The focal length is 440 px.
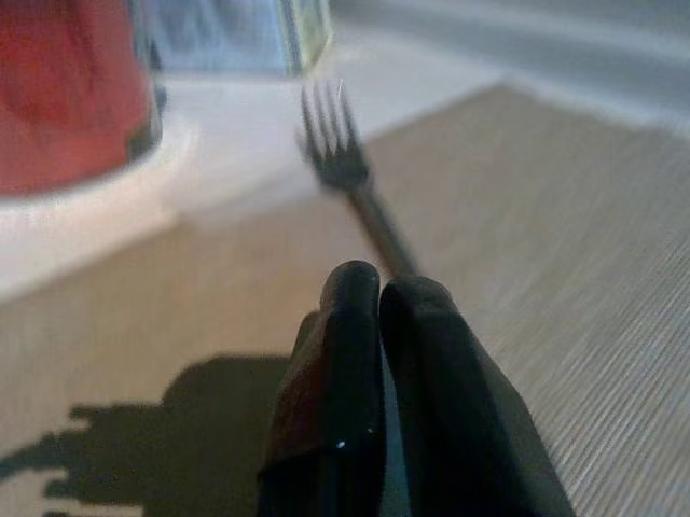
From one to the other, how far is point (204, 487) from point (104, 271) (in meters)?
0.095

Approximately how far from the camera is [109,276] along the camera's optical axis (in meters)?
0.159

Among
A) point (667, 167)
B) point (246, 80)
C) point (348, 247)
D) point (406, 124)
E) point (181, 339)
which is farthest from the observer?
point (246, 80)

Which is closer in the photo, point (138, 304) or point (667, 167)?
point (138, 304)

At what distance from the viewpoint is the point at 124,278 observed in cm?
15.7

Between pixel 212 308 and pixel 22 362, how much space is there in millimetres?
57

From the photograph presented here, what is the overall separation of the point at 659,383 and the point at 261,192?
6.36 inches

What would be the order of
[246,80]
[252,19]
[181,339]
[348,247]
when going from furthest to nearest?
[246,80]
[252,19]
[348,247]
[181,339]

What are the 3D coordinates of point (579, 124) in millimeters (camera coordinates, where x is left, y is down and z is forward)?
(-126, -72, 235)

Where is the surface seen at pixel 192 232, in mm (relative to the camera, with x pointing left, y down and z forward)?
(64, -10, 177)

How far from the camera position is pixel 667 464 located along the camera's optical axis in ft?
0.336

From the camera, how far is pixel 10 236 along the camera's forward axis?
0.181 meters

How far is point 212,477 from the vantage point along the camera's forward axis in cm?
10.4

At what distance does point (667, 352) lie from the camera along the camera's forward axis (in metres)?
0.126

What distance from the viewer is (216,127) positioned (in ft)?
0.835

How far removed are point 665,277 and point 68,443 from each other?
190 mm

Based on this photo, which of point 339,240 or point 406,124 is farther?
point 406,124

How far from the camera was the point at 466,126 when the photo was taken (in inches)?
9.32

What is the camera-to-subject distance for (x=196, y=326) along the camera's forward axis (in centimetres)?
13.8

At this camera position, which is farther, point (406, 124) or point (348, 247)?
point (406, 124)

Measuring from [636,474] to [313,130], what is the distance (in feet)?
0.678

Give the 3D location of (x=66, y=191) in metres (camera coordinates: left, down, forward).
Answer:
(0.131, -0.030, 0.199)

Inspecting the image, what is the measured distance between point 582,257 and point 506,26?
0.655 feet
